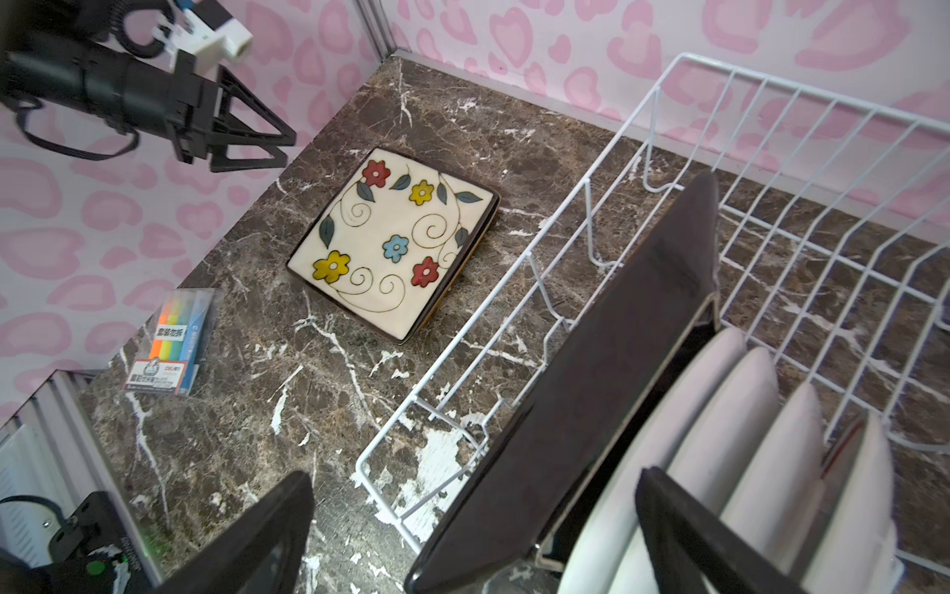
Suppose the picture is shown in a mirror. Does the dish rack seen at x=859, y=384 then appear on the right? no
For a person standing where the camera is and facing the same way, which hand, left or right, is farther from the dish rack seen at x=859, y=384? left
